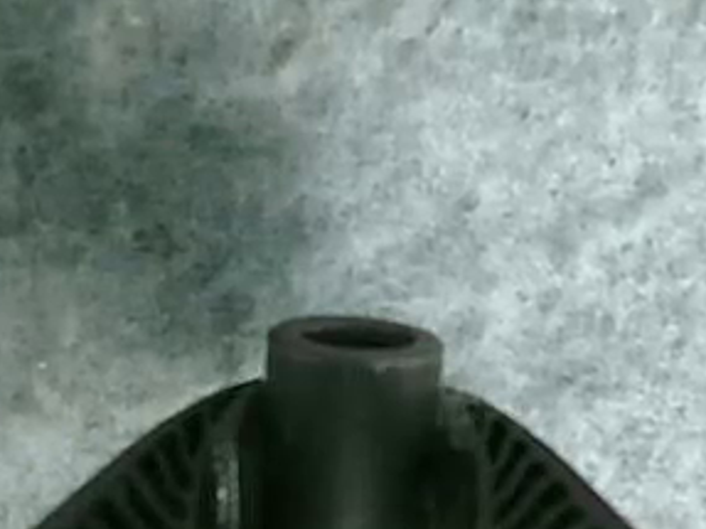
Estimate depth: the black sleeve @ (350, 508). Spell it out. twelve centimetres
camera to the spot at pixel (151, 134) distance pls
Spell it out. sixteen centimetres
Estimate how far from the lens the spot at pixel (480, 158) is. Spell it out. sixteen centimetres
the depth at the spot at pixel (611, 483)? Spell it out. seventeen centimetres
